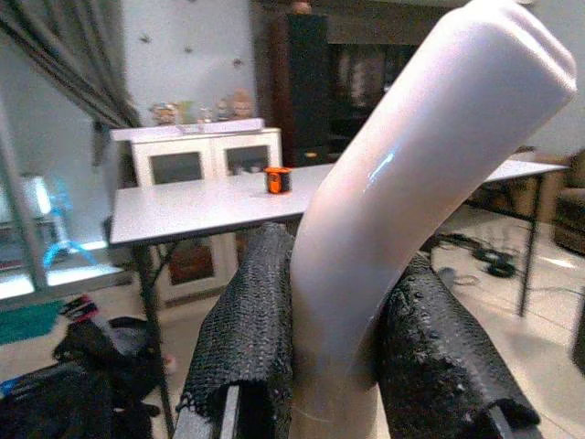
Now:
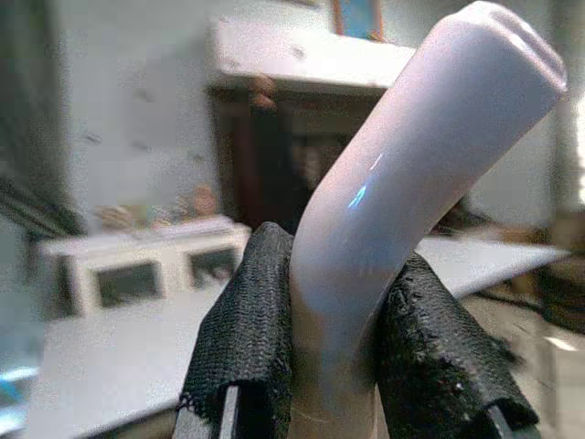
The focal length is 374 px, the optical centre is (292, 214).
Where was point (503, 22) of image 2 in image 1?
on the gripper
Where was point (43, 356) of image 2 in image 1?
[118, 205]
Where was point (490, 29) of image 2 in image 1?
on the gripper
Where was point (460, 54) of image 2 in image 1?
on the gripper
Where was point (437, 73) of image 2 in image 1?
on the gripper
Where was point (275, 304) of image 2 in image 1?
on the gripper
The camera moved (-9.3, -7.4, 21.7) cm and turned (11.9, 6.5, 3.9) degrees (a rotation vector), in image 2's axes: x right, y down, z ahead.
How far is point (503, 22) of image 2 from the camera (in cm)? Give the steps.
Match in image 1: it moves with the camera, so can't triangulate
Depth by eye ≈ 6.2 cm
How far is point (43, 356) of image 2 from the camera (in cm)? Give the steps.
Match in image 1: (118, 205)
Lens distortion: small
Without the rotation = (118, 205) rotated by (-11.9, -6.5, -3.9) degrees = (61, 300)
Parallax in y = 300 - 356 = -56 px
Pixels from centre = 300 - 214 = 86 px
Depth = (focal length × move down - pixels from centre × move ahead) / parallax = (374 × (-7.4) - 86 × 21.7) / (-56) = (-2767.6 - 1866.2) / (-56) = -4633.8 / (-56) = 82.7 cm
